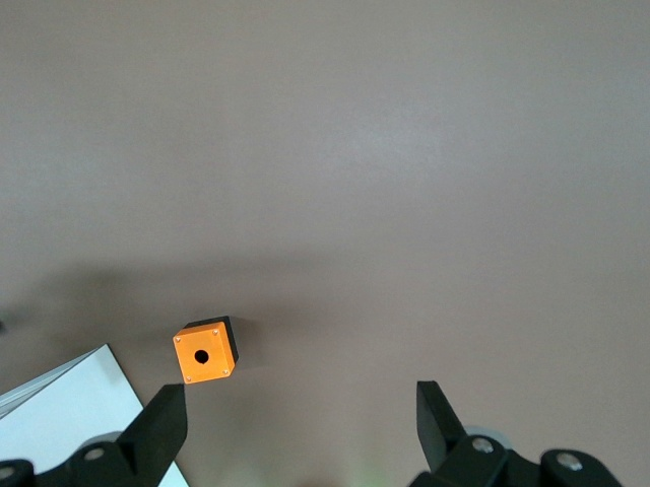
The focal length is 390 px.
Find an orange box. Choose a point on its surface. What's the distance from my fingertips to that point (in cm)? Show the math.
Where the fingertips would meet: at (301, 388), depth ~ 16.4 cm
Orange box: at (206, 349), depth ~ 59.1 cm
Forward = object depth - fingertip depth = 59.1 - 16.4 = 42.7 cm
Right of the fingertips ~ -17.1 cm
Down from the fingertips ~ 9.8 cm
Distance = sqrt(forward**2 + right**2 + down**2) = sqrt(42.7**2 + (-17.1)**2 + 9.8**2) = 47.0 cm
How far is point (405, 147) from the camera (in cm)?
60.8
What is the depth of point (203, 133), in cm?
60.7
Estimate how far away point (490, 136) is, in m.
0.604
